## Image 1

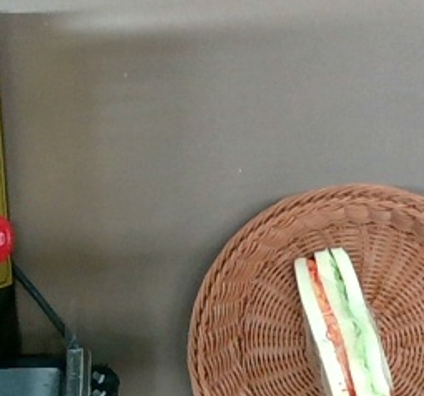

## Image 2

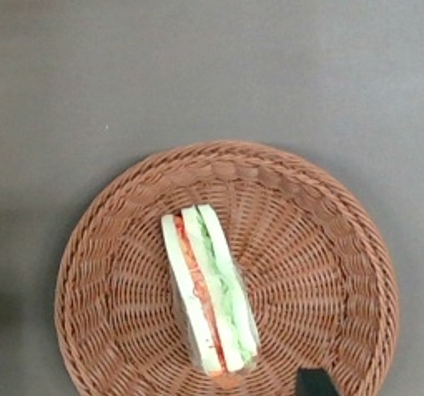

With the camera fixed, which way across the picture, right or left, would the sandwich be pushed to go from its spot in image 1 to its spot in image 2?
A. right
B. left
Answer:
B
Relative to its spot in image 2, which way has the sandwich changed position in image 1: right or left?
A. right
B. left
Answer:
A
